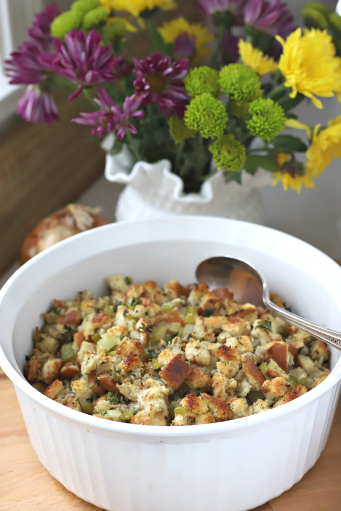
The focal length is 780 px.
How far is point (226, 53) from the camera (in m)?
0.667
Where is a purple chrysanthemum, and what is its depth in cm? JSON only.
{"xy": [33, 51], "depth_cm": 59.9}
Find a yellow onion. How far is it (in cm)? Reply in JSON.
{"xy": [59, 228], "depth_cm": 65.6}
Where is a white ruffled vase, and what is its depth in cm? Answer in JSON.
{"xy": [171, 195], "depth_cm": 62.8}
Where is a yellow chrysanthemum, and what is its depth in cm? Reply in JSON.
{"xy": [191, 31], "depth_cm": 67.2}
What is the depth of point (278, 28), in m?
0.635
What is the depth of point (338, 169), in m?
0.803
